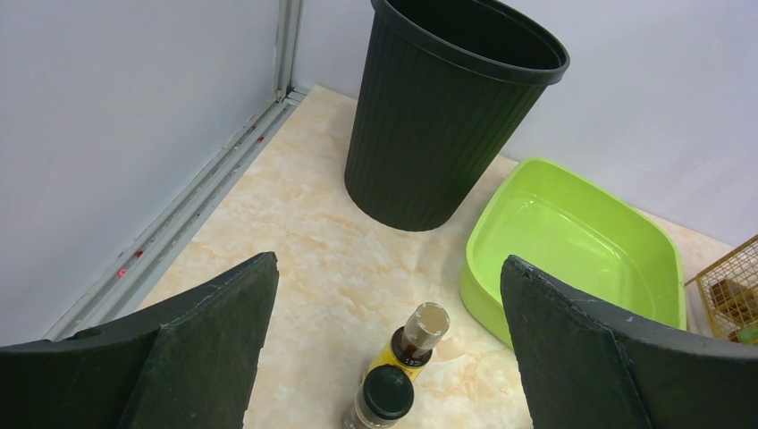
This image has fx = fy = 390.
Compared with the jaws, the yellow-capped sauce bottle is further to the right in the image.
Going from the black-lidded jar near column 383, row 402 to the yellow-capped sauce bottle near column 406, row 352 in camera left/right, up/down and forward/back terms: 0.7 in to the right, 1.2 in up and 0.9 in forward.
